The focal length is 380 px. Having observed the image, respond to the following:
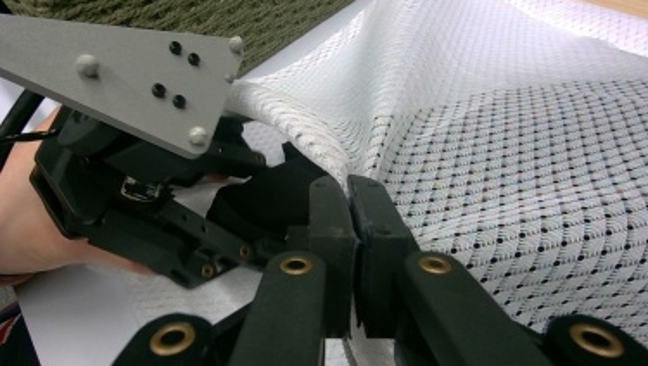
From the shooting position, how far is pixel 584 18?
323mm

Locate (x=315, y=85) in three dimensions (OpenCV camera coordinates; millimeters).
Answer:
(-7, -76, 294)

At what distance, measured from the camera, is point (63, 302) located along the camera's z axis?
22.7 centimetres

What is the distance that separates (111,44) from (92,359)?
18.2 cm

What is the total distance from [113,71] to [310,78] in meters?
0.207

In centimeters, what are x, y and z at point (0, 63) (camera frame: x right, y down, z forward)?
(-7.9, -3.0, 8.9)

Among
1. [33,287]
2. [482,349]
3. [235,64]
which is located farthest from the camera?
[33,287]

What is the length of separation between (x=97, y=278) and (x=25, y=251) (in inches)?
2.44

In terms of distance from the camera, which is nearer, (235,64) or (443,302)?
(443,302)

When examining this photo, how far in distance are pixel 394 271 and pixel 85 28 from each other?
0.357 ft

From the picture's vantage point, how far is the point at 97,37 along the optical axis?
0.354 feet

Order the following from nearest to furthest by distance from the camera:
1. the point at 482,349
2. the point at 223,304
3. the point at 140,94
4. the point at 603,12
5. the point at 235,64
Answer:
1. the point at 482,349
2. the point at 140,94
3. the point at 235,64
4. the point at 223,304
5. the point at 603,12

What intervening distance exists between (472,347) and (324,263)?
30 mm

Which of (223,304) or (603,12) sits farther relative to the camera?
(603,12)

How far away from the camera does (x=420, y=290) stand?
2.55 inches

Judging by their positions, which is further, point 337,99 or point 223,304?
point 337,99

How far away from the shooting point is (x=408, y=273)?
7.0 centimetres

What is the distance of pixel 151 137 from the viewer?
0.368 feet

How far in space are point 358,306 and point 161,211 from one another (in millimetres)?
113

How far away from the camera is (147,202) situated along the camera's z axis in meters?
0.158

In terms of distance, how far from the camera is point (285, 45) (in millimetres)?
363

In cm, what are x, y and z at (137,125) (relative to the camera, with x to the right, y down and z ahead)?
(-5.5, -1.7, 10.9)

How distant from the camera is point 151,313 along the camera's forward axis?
0.215m
